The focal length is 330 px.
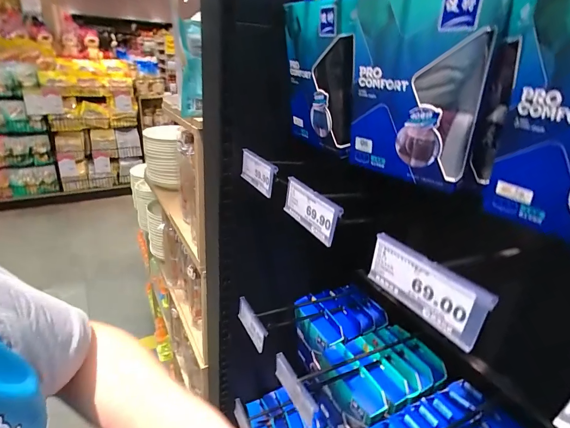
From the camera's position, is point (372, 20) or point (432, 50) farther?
point (372, 20)

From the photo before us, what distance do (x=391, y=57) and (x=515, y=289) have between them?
0.437 meters

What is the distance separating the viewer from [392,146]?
1.266 feet

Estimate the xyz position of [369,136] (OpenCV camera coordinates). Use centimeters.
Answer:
(10.0, -9.3, 40.3)

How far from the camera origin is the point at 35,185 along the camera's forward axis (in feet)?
7.497

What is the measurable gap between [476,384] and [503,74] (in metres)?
0.499

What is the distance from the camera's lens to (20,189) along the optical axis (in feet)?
7.389

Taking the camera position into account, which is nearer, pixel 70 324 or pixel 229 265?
pixel 70 324

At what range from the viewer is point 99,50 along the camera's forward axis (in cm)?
227.5

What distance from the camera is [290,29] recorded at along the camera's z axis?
48.3cm

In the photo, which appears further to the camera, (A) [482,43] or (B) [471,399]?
(B) [471,399]

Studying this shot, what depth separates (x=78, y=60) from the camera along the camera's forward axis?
2.231m

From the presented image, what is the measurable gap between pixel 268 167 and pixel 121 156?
8.136 feet

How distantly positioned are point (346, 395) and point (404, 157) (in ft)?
1.401

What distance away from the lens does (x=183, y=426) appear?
0.331m

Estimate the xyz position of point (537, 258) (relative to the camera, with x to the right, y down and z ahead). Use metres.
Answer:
(0.384, 0.068, 0.529)

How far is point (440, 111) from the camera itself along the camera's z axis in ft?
1.092

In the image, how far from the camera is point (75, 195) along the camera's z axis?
2471 millimetres

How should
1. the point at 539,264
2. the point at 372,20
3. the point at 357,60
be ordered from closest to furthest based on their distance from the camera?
the point at 372,20 → the point at 357,60 → the point at 539,264

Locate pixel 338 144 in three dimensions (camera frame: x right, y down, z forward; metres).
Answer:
(0.072, -0.097, 0.458)

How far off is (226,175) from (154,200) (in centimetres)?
71.1

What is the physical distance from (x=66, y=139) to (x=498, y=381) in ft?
9.123

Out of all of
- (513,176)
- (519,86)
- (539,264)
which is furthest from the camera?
(539,264)
